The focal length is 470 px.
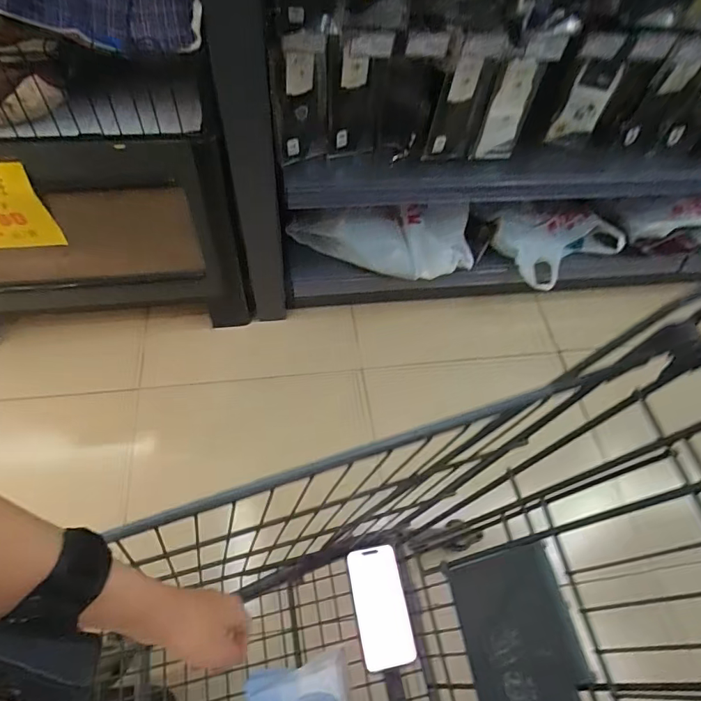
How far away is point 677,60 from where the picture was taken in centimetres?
101.4

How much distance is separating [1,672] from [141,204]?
2.859ft

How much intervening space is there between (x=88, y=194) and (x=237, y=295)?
1.388 feet

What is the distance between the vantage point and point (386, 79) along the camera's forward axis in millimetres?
1088

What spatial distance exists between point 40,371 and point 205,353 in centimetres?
41.6

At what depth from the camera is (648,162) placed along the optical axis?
3.998ft

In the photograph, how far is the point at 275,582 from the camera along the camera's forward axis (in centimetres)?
68.0

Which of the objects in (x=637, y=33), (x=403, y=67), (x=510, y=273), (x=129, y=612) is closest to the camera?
(x=129, y=612)

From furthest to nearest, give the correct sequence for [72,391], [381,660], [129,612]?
[72,391] > [381,660] > [129,612]

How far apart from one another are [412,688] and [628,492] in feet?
1.31

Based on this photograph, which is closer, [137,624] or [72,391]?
[137,624]

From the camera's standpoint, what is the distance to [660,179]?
120.0 cm

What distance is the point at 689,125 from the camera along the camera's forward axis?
1144 millimetres

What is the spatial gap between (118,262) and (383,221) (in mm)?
647

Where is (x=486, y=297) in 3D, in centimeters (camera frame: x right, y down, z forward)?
(42.9, -16.7, 148.3)

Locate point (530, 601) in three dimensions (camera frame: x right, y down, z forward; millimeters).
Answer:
(170, 236, 441)

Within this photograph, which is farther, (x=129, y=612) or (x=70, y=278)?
(x=70, y=278)

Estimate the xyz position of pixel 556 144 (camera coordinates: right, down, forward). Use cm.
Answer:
(53.4, -53.4, 121.3)

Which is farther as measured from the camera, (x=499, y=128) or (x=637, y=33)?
(x=499, y=128)

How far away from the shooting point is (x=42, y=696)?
25.4 centimetres

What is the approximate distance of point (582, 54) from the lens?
960mm

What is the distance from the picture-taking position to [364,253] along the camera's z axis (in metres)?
1.28

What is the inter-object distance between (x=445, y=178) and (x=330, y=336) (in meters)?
0.53
